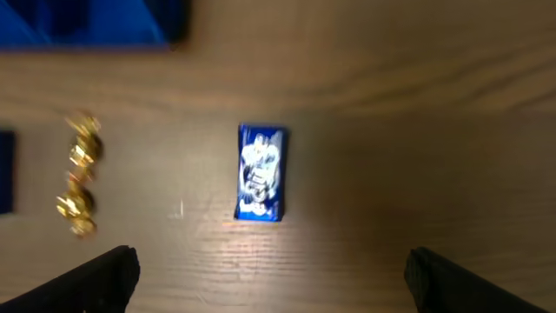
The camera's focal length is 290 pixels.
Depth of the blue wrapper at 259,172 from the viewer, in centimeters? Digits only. 22.3
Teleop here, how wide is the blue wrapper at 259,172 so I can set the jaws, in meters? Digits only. 0.037
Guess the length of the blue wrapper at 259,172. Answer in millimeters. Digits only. 76
